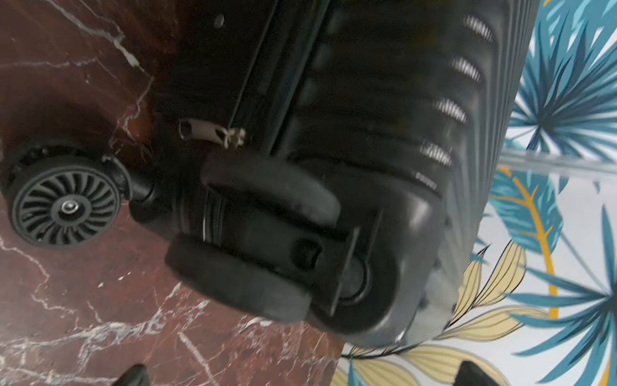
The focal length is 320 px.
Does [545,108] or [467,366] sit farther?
[545,108]

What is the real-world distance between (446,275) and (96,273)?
0.247 m

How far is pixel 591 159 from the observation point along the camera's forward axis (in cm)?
73.6

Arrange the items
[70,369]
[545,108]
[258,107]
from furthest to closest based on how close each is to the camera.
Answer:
[545,108] → [70,369] → [258,107]

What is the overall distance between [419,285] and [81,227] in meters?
0.189

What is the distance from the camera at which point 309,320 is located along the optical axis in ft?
0.480

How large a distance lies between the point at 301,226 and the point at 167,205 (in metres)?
0.136

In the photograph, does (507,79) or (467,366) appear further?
(507,79)

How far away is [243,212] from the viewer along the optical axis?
0.113 metres

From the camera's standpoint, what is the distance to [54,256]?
0.214 meters

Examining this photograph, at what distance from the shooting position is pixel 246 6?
0.668 ft

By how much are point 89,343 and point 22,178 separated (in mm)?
149

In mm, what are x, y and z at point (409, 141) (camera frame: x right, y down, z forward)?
(45, -21, 145)

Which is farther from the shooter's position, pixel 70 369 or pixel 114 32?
pixel 70 369

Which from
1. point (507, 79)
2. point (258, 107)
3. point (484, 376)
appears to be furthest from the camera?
point (507, 79)

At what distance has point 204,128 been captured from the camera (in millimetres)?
181

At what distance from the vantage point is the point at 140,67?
0.236 meters

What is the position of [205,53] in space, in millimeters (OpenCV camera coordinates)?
(-70, -88, 217)

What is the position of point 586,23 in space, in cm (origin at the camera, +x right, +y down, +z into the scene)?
(43.9, -25.2, 51.9)

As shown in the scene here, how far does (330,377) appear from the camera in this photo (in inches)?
28.20

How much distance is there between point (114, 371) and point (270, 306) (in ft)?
0.847

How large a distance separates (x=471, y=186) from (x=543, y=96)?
63.9 centimetres

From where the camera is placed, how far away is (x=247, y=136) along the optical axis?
16.7cm
